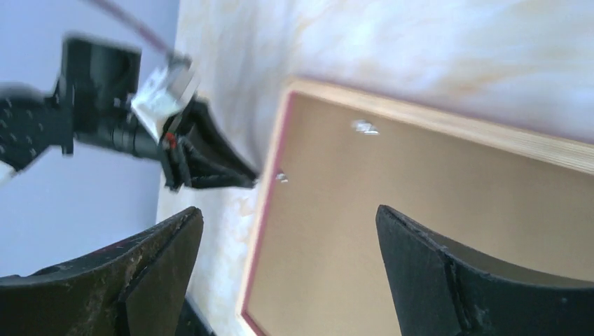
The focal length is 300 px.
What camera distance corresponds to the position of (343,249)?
297mm

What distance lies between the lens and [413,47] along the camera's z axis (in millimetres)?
249

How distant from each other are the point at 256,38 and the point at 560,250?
0.383m

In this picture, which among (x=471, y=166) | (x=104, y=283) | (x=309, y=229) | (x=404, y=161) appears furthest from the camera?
(x=309, y=229)

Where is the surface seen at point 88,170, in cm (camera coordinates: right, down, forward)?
(-43.6, 0.1, 62.7)

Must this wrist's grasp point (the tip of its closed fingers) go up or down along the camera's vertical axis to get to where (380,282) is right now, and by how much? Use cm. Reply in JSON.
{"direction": "down", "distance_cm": 7.9}

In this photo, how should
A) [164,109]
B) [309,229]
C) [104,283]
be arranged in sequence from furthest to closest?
[309,229], [164,109], [104,283]

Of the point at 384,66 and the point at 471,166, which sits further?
the point at 384,66

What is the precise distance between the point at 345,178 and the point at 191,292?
0.423 metres

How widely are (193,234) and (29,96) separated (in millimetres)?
279

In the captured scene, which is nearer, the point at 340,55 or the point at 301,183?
the point at 340,55

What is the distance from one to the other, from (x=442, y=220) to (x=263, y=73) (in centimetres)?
27.8

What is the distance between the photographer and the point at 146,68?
625 millimetres

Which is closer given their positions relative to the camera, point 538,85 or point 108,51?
point 538,85

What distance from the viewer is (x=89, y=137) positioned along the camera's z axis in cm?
32.9

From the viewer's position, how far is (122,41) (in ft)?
1.923

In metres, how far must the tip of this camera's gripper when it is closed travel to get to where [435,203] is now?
0.145

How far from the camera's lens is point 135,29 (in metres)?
0.591

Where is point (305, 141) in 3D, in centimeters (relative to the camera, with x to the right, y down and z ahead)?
(0.9, -3.2, 34.1)

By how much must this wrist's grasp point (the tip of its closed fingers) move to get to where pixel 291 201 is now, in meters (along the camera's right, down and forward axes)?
(-0.003, 0.016, 0.209)

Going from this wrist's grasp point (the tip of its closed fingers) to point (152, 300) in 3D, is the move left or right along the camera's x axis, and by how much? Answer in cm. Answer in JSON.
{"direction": "left", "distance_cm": 4.3}

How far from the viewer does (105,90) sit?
0.319 meters

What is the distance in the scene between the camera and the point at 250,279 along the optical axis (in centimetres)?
41.8

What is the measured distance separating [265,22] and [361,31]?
15.6 cm

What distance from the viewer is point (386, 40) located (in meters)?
0.267

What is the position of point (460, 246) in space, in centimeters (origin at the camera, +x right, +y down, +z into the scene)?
(5.2, 2.4, 9.5)

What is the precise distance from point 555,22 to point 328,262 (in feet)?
0.849
